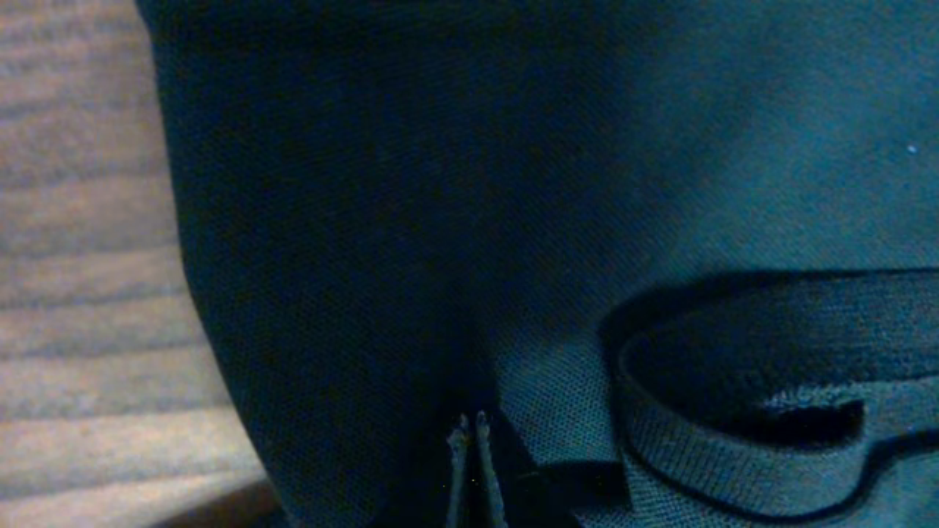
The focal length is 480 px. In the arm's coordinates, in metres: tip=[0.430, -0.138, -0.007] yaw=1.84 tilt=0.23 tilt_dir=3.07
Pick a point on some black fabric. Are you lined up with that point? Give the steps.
Black fabric: at (474, 169)
Where the gripper would land: (468, 428)
Offset right in the picture ≈ 0.001 m
Offset up in the picture ≈ 0.052 m
Picture right, in the arm's axes = (cos(yaw), sin(yaw)) = (cos(1.84), sin(1.84)) = (-0.266, 0.964)
Picture up, in the arm's axes = (-sin(yaw), cos(yaw)) = (-0.964, -0.266)
Move = offset right * picture right + offset up * picture up = 0.001 * (-0.266, 0.964) + 0.052 * (-0.964, -0.266) = (-0.050, -0.013) m
New position = tip + move = (0.430, -0.138) + (-0.050, -0.013) = (0.380, -0.151) m
Distance to move = sqrt((-0.050)^2 + (-0.013)^2) = 0.052 m
Lined up (within 0.02 m)? 0.052 >= 0.02, so no
